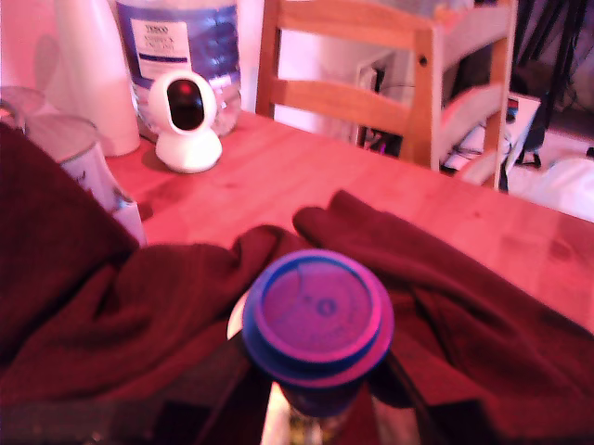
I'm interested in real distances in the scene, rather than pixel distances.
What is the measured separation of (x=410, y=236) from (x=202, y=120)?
0.949 ft

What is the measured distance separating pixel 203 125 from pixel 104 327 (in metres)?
0.294

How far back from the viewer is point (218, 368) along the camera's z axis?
89 mm

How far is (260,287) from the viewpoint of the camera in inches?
3.67

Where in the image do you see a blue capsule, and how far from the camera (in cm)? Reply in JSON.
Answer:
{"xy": [317, 320], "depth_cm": 8.8}

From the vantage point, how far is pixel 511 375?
0.301 m

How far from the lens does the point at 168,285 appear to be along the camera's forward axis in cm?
33.0

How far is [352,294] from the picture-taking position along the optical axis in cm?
9.2

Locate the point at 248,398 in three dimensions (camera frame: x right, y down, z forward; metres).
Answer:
(-0.011, 0.038, 0.093)

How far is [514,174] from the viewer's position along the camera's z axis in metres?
2.097

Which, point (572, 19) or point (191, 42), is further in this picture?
point (572, 19)

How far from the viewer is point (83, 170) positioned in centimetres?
33.8

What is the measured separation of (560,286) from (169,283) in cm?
35.8

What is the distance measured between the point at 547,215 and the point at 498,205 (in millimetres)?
54

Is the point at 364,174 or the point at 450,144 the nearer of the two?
the point at 364,174

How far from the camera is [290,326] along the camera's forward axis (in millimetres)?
87

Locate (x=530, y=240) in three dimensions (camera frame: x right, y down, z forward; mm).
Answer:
(250, 16, 457)

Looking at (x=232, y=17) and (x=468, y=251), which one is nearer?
(x=468, y=251)
